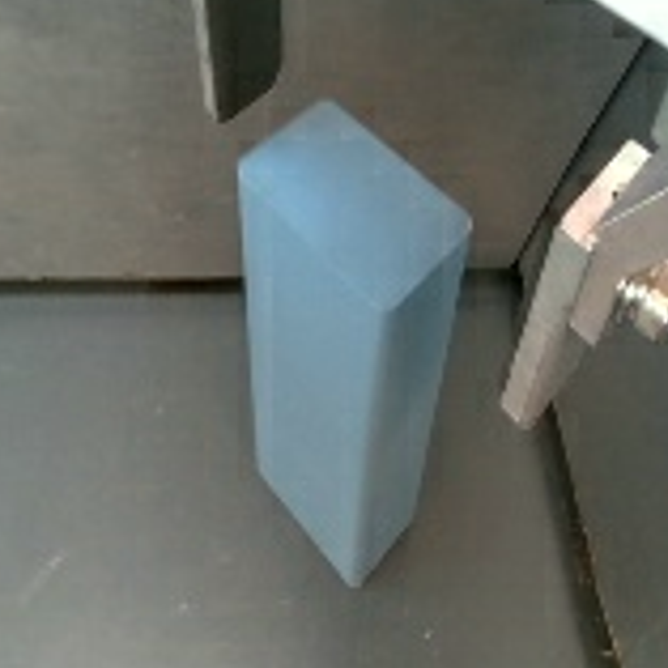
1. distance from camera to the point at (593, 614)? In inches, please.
8.4in
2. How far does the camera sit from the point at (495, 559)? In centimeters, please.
22.2cm
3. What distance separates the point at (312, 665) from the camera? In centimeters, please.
20.2cm
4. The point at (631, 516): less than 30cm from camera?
yes
